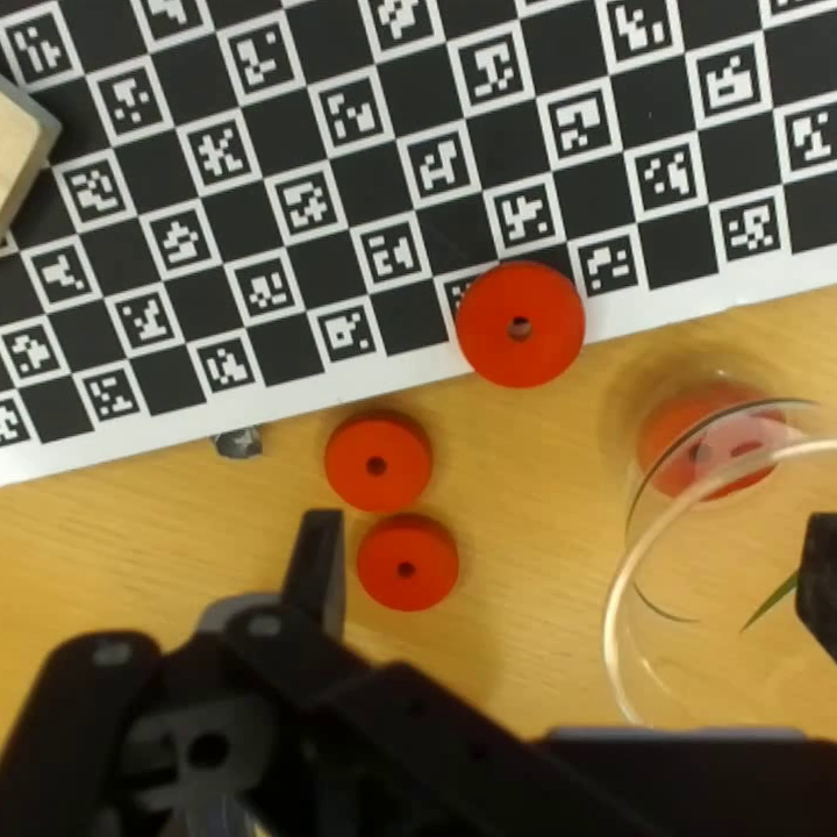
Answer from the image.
the orange round block at pixel (x=378, y=455) width (real): 3.6 cm
the orange-red disc at pixel (x=522, y=321) width across: 3.6 cm
Euclidean the orange round block at pixel (x=378, y=455)–the orange-red disc at pixel (x=522, y=321): 6.9 cm
